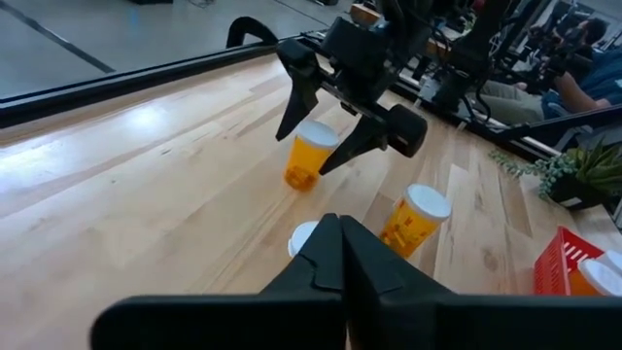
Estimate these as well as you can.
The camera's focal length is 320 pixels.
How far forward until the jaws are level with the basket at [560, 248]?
around 19.2 cm
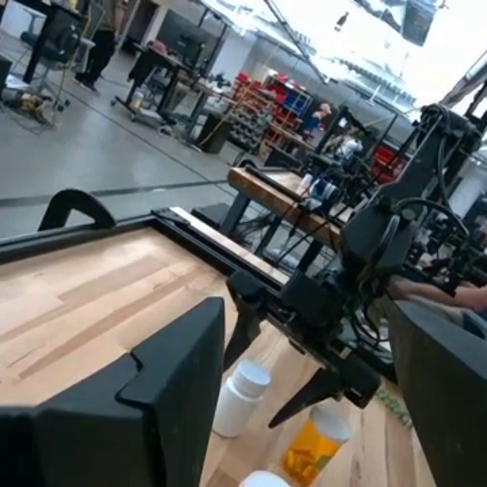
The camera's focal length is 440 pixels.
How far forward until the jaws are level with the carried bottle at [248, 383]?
around 25.7 cm
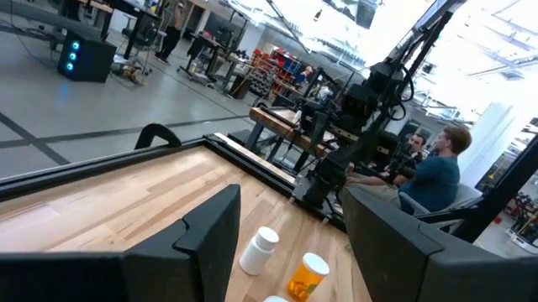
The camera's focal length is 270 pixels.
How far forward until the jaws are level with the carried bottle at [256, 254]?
around 25.1 cm
